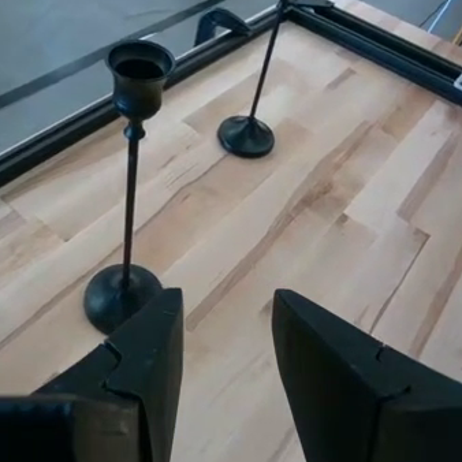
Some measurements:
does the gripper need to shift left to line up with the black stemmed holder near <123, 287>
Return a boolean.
True
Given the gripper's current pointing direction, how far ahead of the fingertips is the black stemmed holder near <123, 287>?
23.3 cm.
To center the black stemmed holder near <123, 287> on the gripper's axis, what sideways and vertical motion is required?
Left 6.5 cm; down 11.2 cm.
